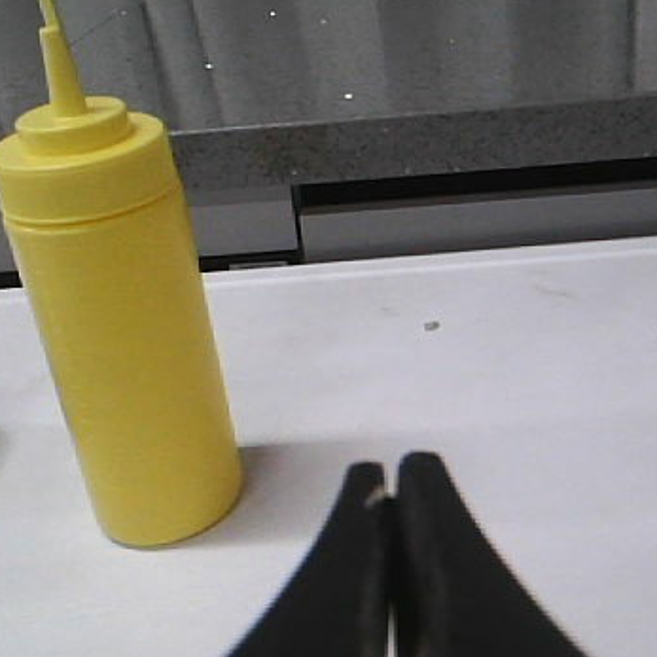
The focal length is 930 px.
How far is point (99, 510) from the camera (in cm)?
37.4
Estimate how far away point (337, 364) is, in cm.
48.8
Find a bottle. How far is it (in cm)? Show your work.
Location: (93, 211)
Edges: (19, 270), (188, 222)
Size in pixels = √((188 − 19)² + (270 − 222)²) = 176 px
Actual size ≈ 6.0 cm
Distance from the camera = focal length × actual size ÷ size in pixels = 930 × 6.0 ÷ 176 = 31.7 cm
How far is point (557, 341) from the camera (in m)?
0.487
